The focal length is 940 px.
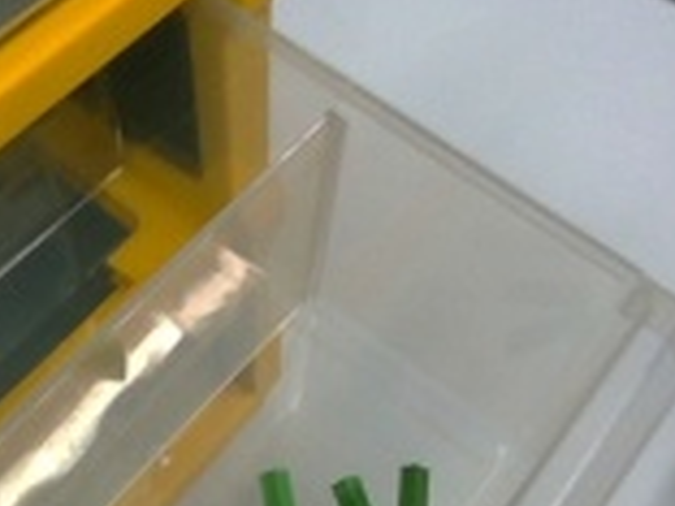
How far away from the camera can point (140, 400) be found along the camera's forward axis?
0.186 m

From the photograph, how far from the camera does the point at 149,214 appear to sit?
255mm

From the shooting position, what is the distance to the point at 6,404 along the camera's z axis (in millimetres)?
222

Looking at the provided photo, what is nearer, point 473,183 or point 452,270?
point 473,183

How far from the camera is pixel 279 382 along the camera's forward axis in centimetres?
26.2

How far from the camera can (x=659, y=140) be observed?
1.452ft

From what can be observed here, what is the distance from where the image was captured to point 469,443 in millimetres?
230

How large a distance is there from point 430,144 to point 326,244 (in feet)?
0.175

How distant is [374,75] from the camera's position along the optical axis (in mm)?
459

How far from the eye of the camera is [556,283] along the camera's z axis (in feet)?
0.580

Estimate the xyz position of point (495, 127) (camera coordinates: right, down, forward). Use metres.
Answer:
(0.072, -0.057, 0.443)

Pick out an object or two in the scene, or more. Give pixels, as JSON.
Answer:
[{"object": "clear plastic drawer", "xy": [586, 348]}]

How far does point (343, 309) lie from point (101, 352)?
0.312 feet

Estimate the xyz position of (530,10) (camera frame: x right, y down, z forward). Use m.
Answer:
(0.097, -0.122, 0.488)

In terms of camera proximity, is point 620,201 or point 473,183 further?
point 620,201

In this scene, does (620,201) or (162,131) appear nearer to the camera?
(162,131)

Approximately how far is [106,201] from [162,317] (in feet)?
0.319

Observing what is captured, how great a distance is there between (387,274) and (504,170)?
0.229 meters
